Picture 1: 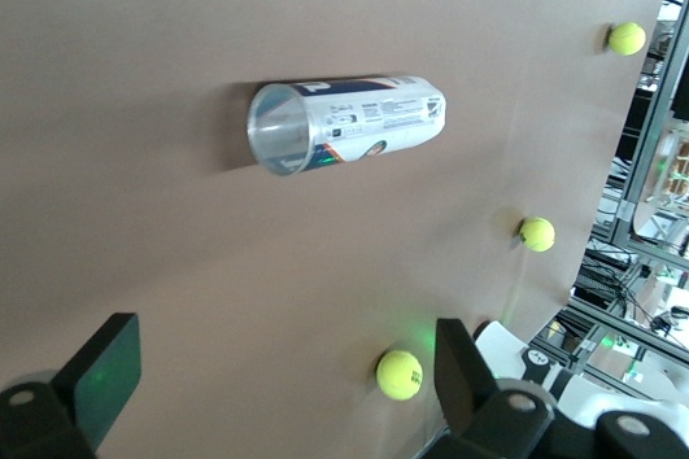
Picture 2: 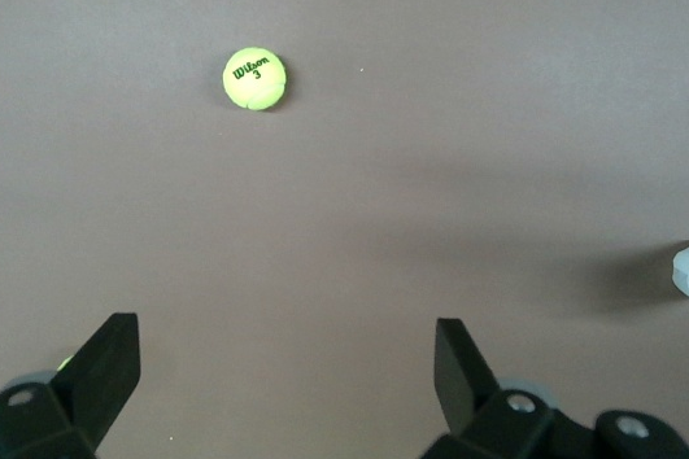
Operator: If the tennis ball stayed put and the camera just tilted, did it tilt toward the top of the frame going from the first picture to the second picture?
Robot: No
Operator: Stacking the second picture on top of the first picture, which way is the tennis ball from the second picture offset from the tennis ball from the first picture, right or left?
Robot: Left
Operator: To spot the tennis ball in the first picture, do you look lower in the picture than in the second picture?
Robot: Yes
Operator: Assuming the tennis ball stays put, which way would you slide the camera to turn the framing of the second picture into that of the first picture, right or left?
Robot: Left
